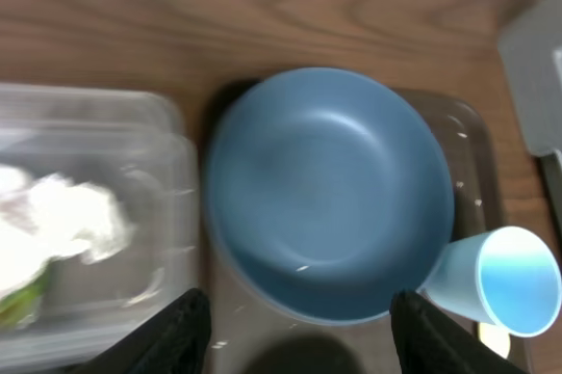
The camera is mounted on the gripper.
Determine the displacement, expressed in the gripper frame, that brings the fingertips to the brown tray at pixel (x=257, y=334).
1) right 3.3 centimeters, up 14.9 centimeters and forward 11.7 centimeters 2) left 3.3 centimeters, down 14.9 centimeters and forward 11.7 centimeters 3) right 3.3 centimeters, down 14.9 centimeters and forward 11.7 centimeters 4) left 3.3 centimeters, up 14.9 centimeters and forward 11.7 centimeters
2
Does the ray from the fingers go within 4 centimeters of the dark blue plate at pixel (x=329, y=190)?
1) Yes 2) No
2
Check whether the cup lies right of the TCP.
1) Yes 2) No
1
